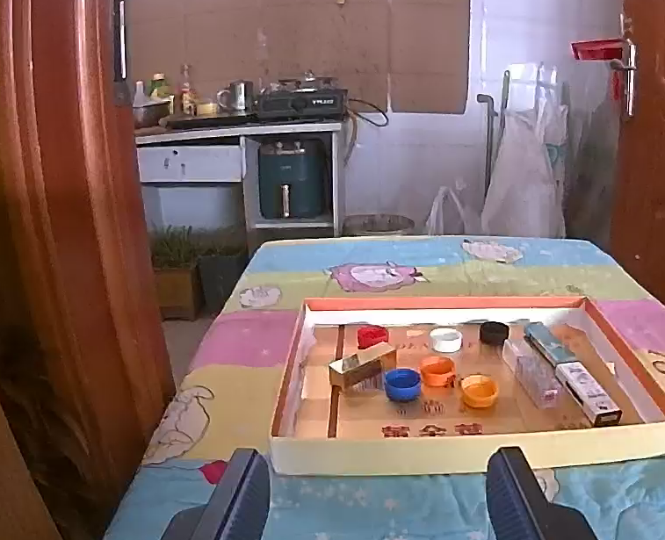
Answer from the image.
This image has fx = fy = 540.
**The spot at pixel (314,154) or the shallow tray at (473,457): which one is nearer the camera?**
shallow tray at (473,457)

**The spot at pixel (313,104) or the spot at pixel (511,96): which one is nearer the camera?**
spot at pixel (313,104)

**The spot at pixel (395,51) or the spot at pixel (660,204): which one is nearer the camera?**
spot at pixel (660,204)

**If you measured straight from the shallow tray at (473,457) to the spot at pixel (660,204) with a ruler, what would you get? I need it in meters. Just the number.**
0.91

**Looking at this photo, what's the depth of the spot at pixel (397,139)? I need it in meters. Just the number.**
2.24

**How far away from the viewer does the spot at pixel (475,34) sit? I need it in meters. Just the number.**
2.11

